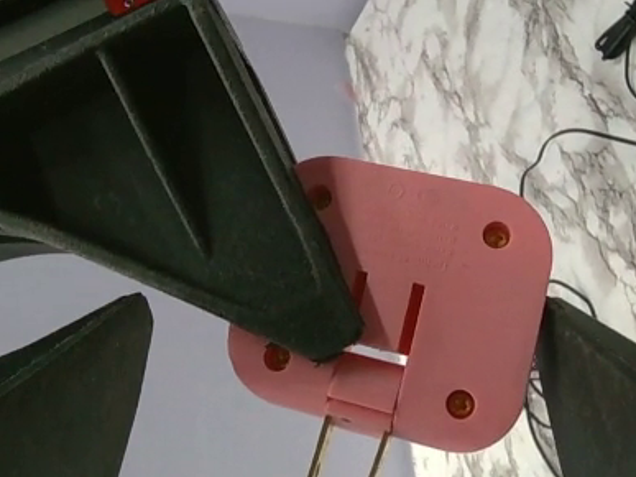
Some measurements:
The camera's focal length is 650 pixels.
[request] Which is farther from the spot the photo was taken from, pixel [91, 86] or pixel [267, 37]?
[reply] Pixel [267, 37]
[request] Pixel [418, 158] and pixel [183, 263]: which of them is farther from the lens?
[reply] Pixel [418, 158]
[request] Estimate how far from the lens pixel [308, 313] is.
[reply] 13.5 cm
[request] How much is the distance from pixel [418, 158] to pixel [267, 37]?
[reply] 33.8 cm
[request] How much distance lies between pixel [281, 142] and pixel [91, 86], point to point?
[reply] 4.3 cm
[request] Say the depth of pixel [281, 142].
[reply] 14.3 cm
